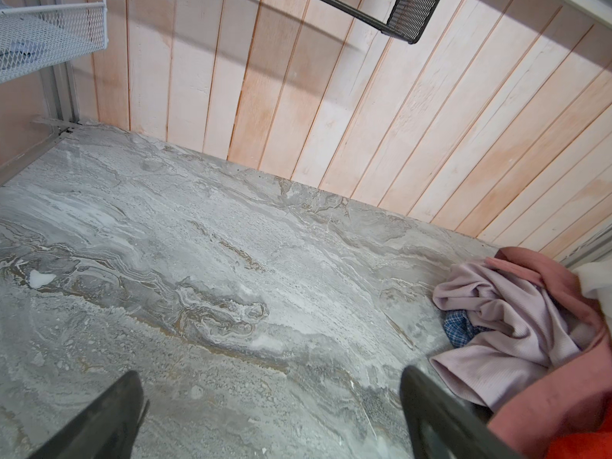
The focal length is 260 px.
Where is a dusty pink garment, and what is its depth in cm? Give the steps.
Position in the image: (488, 369)
Edges: (433, 367), (544, 289)
Apparent size = √((544 − 433)² + (367 − 289)²) = 136 px
True size ≈ 15.7 cm
Depth = focal length × true size ÷ apparent size = 260 × 15.7 ÷ 136 = 30.0 cm
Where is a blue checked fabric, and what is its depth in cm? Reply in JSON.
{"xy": [460, 330], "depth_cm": 35.8}
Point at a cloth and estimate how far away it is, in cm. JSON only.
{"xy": [560, 406], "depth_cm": 25.2}
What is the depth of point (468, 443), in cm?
6.3
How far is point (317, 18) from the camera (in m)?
0.389
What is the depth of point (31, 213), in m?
0.289
